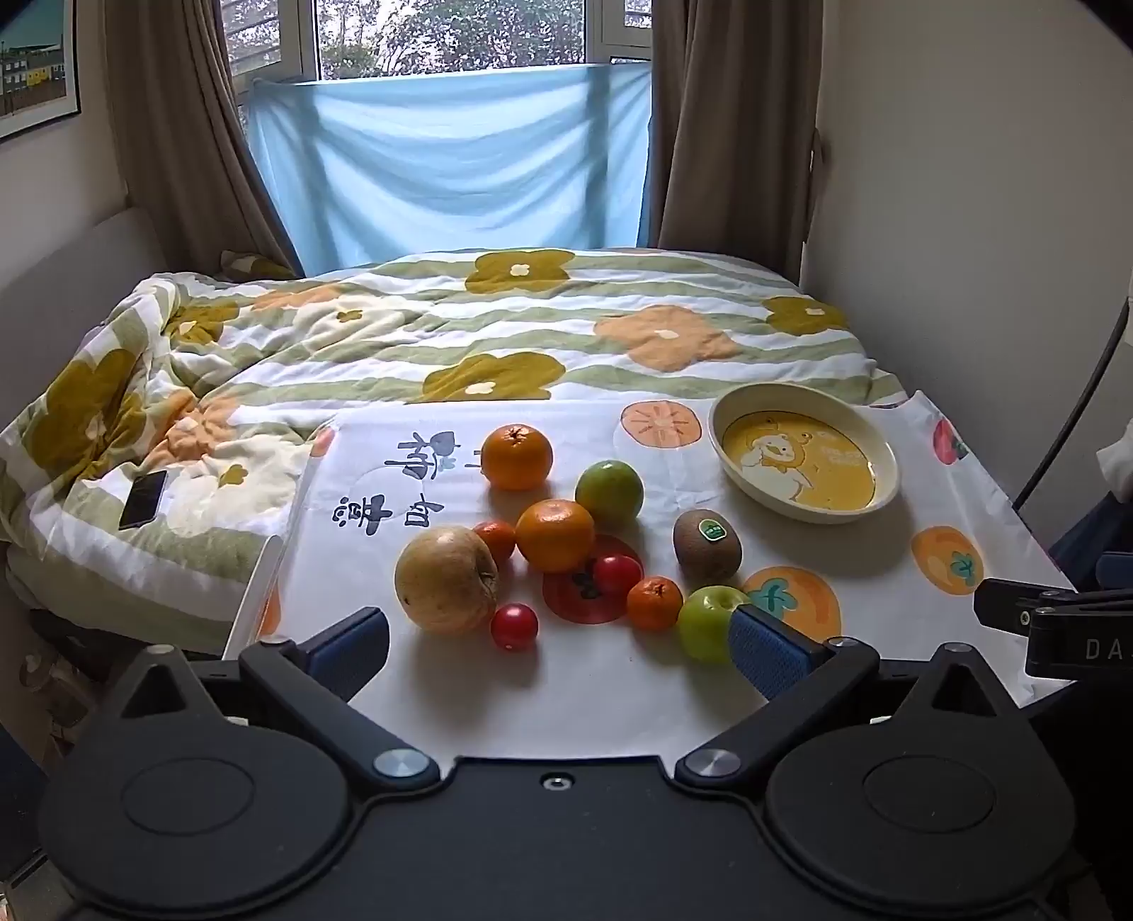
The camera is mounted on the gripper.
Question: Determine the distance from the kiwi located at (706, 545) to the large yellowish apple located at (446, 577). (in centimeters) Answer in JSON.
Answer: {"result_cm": 18.3}

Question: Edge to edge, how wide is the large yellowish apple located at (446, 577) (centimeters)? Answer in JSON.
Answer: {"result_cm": 6.8}

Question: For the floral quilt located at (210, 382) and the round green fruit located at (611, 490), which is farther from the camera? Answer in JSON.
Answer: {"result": "floral quilt"}

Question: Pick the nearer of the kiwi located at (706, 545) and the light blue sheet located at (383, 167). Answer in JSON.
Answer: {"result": "kiwi"}

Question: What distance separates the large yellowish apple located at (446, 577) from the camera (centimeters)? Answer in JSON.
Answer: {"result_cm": 31.8}

